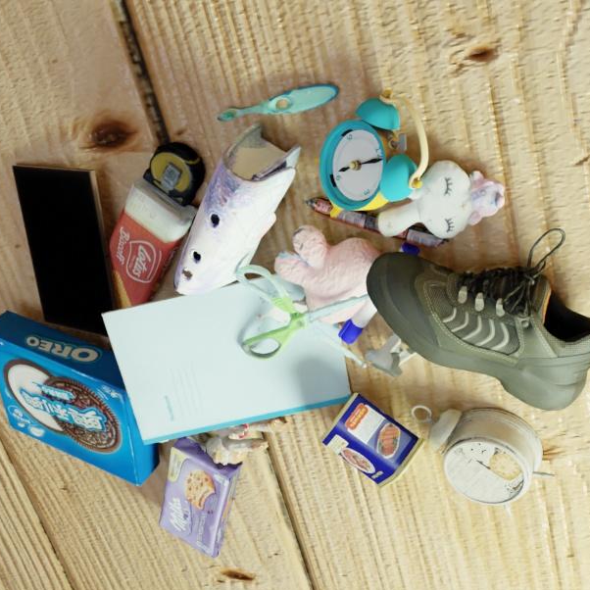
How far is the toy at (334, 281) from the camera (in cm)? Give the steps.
Edge pixels: (278, 255), (380, 255)
Physical span ≈ 10.6 cm
Span in pixels = 380 − 278 = 102 px
Focal length ≈ 900 px
Distance from the camera = focal length × physical span / span in pixels = 900 × 10.6 / 102 = 93.5 cm
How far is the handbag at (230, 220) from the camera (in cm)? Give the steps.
Edge pixels: (261, 124), (186, 295)
Physical span ≈ 19.1 cm
Span in pixels = √((261 − 186)² + (295 − 124)²) = 187 px
Distance from the camera = focal length × physical span / span in pixels = 900 × 19.1 / 187 = 91.9 cm
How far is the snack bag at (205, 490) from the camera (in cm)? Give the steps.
Edge pixels: (180, 438), (215, 557)
Physical span ≈ 16.9 cm
Span in pixels = √((215 − 180)² + (557 − 438)²) = 124 px
Distance from the camera = focal length × physical span / span in pixels = 900 × 16.9 / 124 = 122.7 cm
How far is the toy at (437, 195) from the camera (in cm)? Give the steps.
Edge pixels: (378, 230), (503, 186)
Physical span ≈ 12.6 cm
Span in pixels = √((503 − 378)² + (230 − 186)²) = 133 px
Distance from the camera = focal length × physical span / span in pixels = 900 × 12.6 / 133 = 85.3 cm
